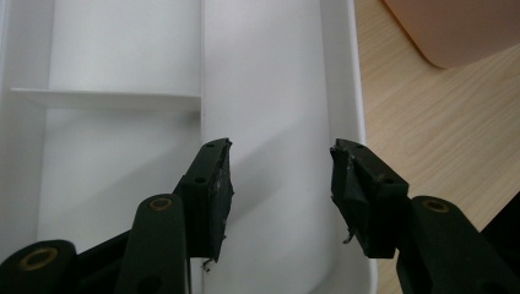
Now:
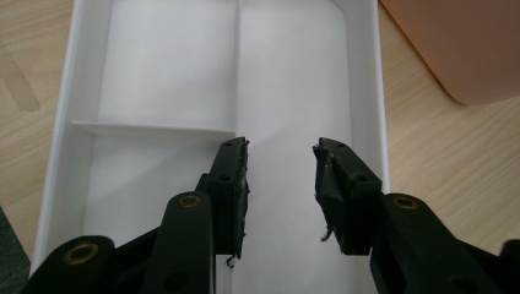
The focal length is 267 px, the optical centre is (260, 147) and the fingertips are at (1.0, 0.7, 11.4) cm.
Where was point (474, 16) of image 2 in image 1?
out of view
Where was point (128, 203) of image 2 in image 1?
[88, 184]
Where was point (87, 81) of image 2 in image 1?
[31, 42]
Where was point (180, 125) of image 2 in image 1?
[144, 94]
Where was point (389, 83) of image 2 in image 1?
[364, 48]
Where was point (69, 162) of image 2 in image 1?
[13, 136]
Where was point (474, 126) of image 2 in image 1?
[451, 89]
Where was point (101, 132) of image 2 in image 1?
[53, 102]
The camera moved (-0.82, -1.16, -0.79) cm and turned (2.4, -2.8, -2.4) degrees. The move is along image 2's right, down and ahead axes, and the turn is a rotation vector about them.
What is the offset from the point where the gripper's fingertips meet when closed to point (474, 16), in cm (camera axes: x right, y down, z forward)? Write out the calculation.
In image 1: out of view, so can't triangulate
Depth: about 14.6 cm
Right of the camera = (x - centre x) * depth / focal length = (474 - 260) * 14.6 / 267 = 11.7 cm
Down from the camera = (y - centre y) * depth / focal length = (16 - 147) * 14.6 / 267 = -7.2 cm
From the fingertips = (right, down, depth) - fingertips = (11.7, -7.2, 14.6) - (1.0, 0.7, 11.4) = (10.7, -7.9, 3.2) cm
Between the fingers? no
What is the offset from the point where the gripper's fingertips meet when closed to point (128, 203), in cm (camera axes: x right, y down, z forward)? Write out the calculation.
In image 1: (88, 184)
Lens distortion: small
Corrected for the turn = (88, 184) rotated by (-2.4, 2.8, 2.4) degrees = (103, 187)
Shift in x = 103 - 128 = -25 px
Pixels from centre = 103 - 260 = -157 px
Depth = (focal length * move right - pixels from centre * move ahead) / shift = (267 * (-0.82) - (-157) * (-0.79)) / (-25) = (-218.94 - 124.03) / (-25) = -342.97 / (-25) = 13.7 cm
Right of the camera = (x - centre x) * depth / focal length = (128 - 260) * 13.7 / 267 = -6.8 cm
Down from the camera = (y - centre y) * depth / focal length = (203 - 147) * 13.7 / 267 = 2.9 cm
From the fingertips = (right, down, depth) - fingertips = (-6.8, 2.9, 13.7) - (1.0, 0.7, 11.4) = (-7.8, 2.2, 2.3) cm
Between the fingers? no
